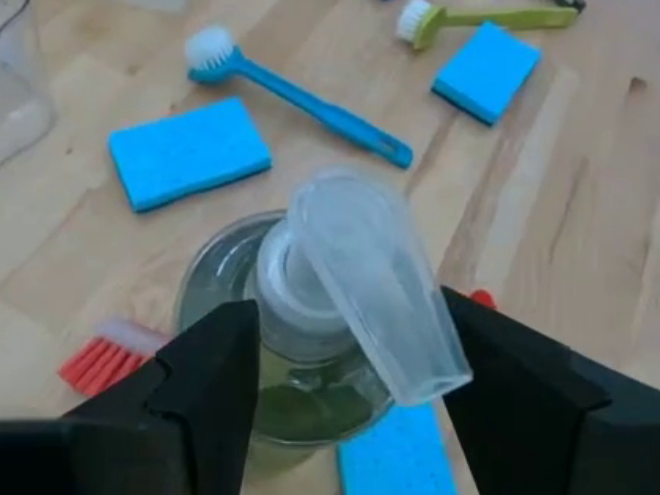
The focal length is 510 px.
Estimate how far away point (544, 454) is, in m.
0.065
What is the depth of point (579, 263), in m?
0.373
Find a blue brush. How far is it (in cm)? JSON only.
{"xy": [216, 60], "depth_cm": 39.2}
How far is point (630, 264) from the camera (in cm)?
37.8
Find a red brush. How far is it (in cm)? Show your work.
Pixel: (124, 344)
Endpoints: (76, 390), (141, 326)
Size in the image = √((141 - 76)² + (390 - 326)²) = 91 px
Physical size ≈ 4.9 cm
Distance from the camera = focal length · physical size / size in the image = 510 · 4.9 / 91 = 27.5 cm
